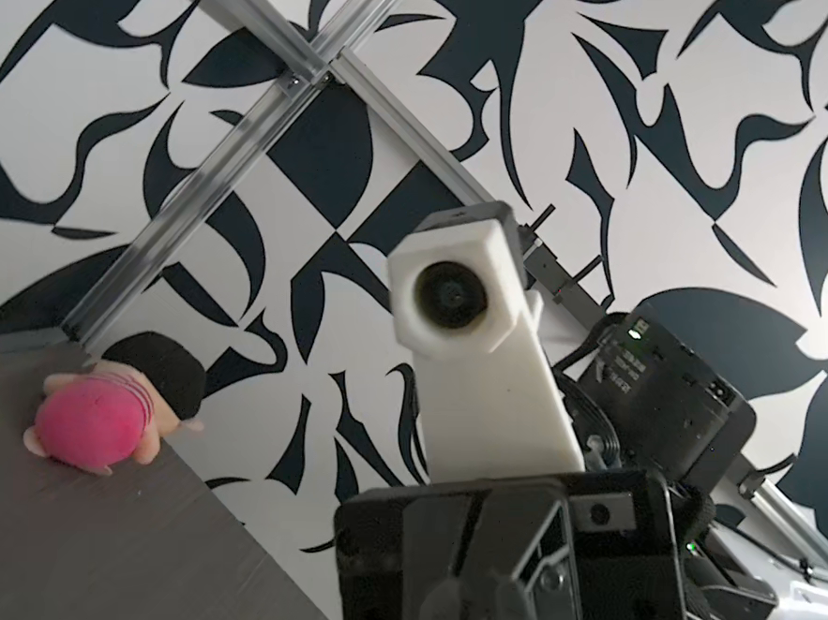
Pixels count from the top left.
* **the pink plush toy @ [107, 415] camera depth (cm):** 59.1
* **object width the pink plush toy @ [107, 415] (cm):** 10.3
